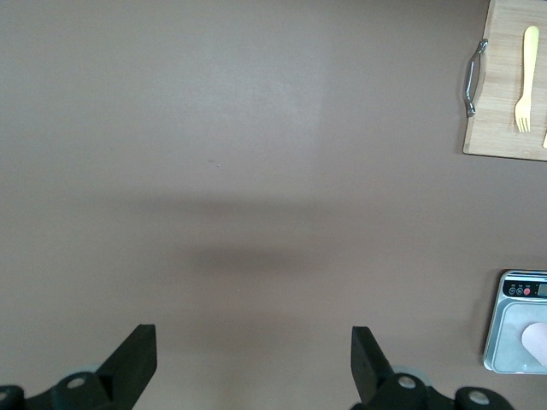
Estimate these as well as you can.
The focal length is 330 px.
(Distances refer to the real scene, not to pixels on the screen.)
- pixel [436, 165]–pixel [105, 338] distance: 0.64 meters
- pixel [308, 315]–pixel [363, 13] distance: 0.50 meters
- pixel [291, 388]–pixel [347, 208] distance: 0.36 meters
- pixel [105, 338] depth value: 0.57 meters
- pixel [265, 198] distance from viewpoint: 0.54 meters
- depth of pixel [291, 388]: 0.62 meters
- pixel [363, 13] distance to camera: 0.50 meters
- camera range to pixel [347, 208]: 0.56 meters
